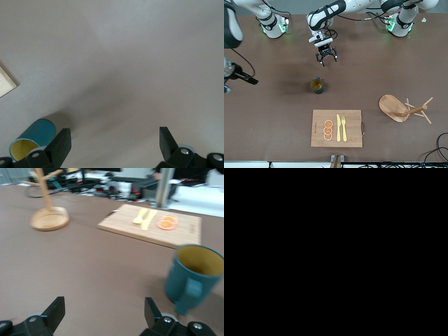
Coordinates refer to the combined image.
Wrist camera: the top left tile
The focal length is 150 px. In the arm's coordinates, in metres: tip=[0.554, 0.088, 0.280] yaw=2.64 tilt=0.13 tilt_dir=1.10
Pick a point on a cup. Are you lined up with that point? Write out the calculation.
Cup: at (31, 140)
Going straight down, the gripper lands at: (120, 73)
Error right in the picture ≈ -0.215 m
Error up in the picture ≈ -0.140 m
Picture right, in the arm's axes = (cos(yaw), sin(yaw)) = (cos(2.64), sin(2.64)) = (-0.877, 0.481)
Picture up, in the arm's axes = (-sin(yaw), cos(yaw)) = (-0.481, -0.877)
Move = error right × picture right + error up × picture up = -0.215 × (-0.877, 0.481) + (-0.140) × (-0.481, -0.877) = (0.256, 0.019) m
New position = tip + move = (0.554, 0.088) + (0.256, 0.019) = (0.810, 0.107) m
Length of the move = √(0.256² + 0.019²) = 0.257 m
Lined up (within 0.02 m)? 0.257 ≥ 0.02, so no
